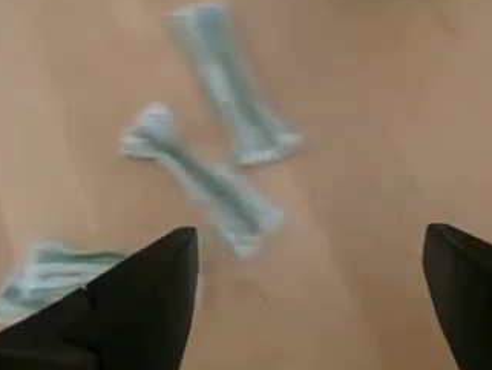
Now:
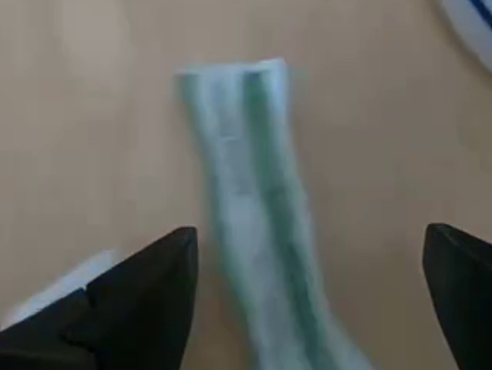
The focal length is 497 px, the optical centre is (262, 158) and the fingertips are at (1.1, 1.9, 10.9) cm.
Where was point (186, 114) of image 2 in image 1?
[173, 38]
